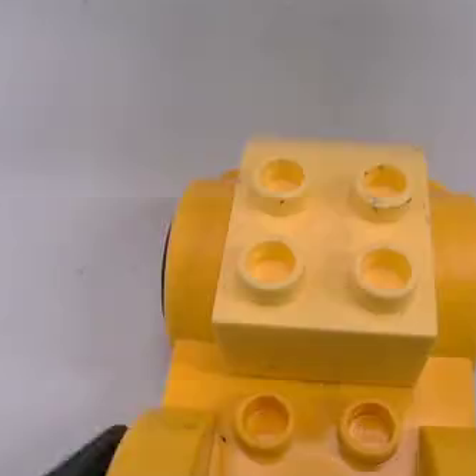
Lining up the fingers on the pale block near (328, 232) means moving them 0.1 inches right and 1.4 inches up.
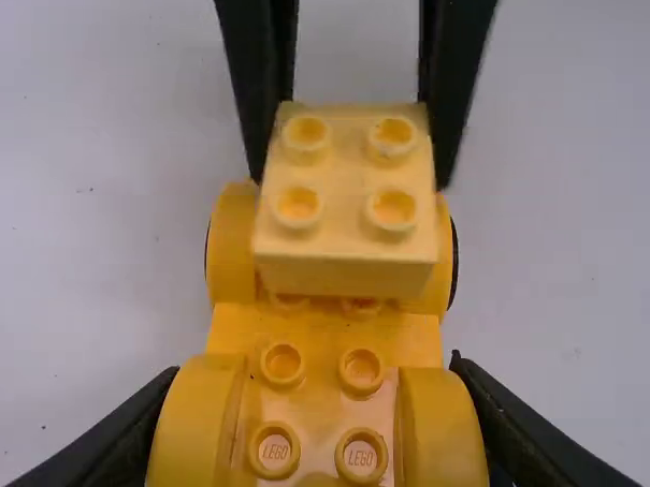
Lining up the fingers on the pale yellow block means moving them 0.2 inches right and 1.6 inches up.
